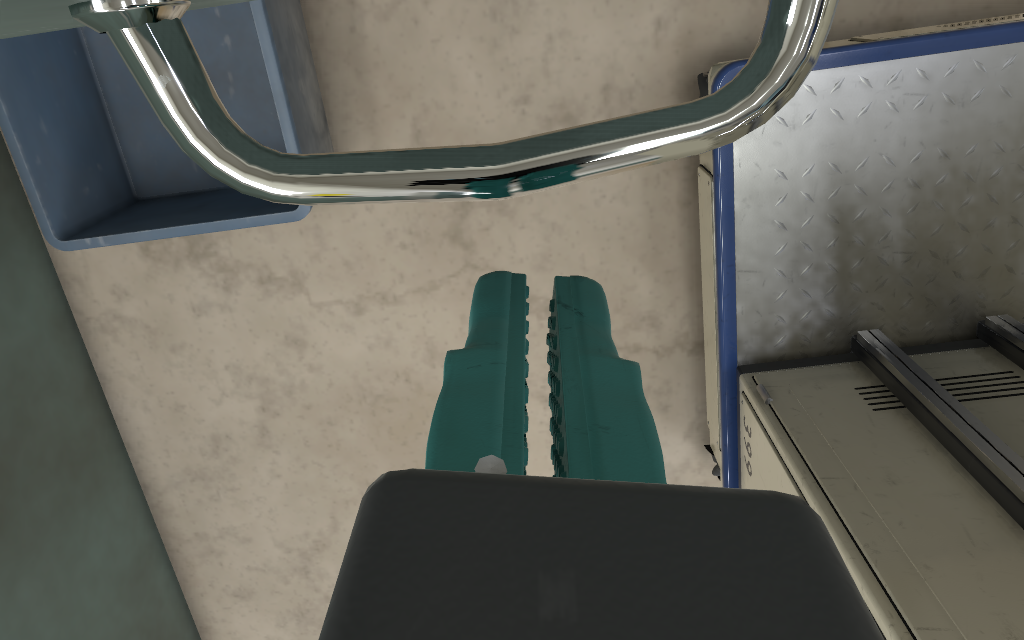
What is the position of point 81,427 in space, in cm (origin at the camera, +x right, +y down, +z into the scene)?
(-59.9, 15.0, 102.4)

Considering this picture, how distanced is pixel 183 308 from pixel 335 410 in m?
0.256

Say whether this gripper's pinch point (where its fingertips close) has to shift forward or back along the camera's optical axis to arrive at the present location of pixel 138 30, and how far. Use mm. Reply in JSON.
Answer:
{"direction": "back", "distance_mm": 35}

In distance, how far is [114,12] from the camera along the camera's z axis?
12.9cm

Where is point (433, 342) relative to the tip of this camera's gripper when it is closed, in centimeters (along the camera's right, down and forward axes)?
(-11.7, 3.5, 87.4)

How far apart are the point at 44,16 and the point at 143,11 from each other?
0.031 m

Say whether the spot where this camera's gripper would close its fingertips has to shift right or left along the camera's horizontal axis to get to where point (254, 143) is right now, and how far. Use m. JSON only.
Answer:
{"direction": "left", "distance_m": 0.057}

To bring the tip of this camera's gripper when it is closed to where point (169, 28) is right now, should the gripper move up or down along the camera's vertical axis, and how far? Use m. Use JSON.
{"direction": "up", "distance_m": 0.051}

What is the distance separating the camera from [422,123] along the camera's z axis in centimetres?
92.6

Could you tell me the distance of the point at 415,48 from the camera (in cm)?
89.1

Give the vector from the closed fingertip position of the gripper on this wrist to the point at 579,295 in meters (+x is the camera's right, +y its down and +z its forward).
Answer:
(0.008, -0.002, -0.015)

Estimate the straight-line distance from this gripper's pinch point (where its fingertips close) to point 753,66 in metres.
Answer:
0.067

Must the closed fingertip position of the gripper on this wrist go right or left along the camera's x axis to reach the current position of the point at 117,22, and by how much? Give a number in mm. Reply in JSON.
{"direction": "left", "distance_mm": 76}

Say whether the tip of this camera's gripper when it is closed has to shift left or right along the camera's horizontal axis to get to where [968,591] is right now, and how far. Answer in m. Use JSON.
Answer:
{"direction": "right", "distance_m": 0.309}

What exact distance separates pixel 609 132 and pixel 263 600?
127.8 centimetres

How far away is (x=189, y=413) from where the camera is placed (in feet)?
3.589

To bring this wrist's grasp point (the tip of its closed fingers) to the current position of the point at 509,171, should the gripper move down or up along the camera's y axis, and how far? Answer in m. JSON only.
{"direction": "up", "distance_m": 0.026}

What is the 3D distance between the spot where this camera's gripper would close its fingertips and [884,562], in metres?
0.497

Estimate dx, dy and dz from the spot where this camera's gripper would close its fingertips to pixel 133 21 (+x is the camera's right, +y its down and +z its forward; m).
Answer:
(-0.074, -0.051, -0.037)

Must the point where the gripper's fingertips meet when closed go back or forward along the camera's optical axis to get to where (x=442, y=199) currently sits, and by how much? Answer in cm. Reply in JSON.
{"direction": "back", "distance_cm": 2.1}
